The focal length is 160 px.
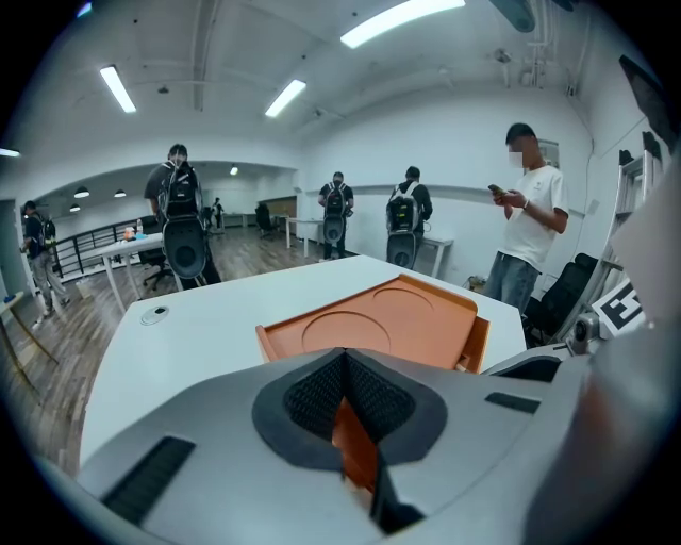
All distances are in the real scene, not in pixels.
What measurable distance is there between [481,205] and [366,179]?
193.4 centimetres

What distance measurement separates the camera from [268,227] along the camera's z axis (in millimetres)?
4652

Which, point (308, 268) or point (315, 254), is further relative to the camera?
point (315, 254)

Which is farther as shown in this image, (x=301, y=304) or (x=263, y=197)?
(x=263, y=197)

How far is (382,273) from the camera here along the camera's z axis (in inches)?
20.34

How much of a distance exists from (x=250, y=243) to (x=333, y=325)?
463.8cm

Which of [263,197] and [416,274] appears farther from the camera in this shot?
[263,197]

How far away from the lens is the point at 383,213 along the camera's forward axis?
8.687 ft

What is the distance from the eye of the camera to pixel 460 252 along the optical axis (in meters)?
1.90

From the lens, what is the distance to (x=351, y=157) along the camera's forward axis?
2799 millimetres

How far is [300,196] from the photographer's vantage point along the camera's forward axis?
4.21 m

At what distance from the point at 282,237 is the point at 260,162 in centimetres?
225.5

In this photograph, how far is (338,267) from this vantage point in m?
0.54

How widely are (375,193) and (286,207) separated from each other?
3.25 m

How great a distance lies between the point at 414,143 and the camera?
191.7cm

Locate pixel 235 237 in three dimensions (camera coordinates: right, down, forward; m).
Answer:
(-3.359, -1.003, 4.428)

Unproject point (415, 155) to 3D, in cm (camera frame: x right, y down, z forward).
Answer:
(106.6, -169.1, 197.1)

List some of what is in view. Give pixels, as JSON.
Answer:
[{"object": "white shirt", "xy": [528, 218]}]
